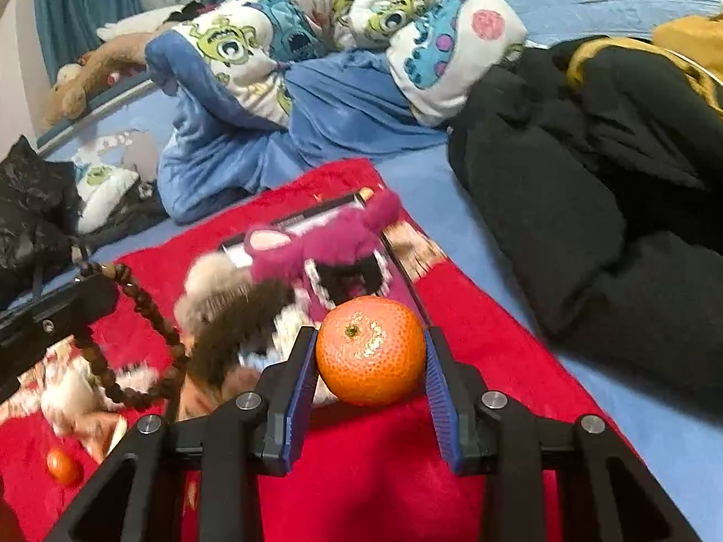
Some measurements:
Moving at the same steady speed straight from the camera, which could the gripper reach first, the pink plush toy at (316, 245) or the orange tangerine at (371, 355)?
The orange tangerine

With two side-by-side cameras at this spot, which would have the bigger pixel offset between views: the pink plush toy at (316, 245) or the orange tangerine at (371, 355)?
The orange tangerine

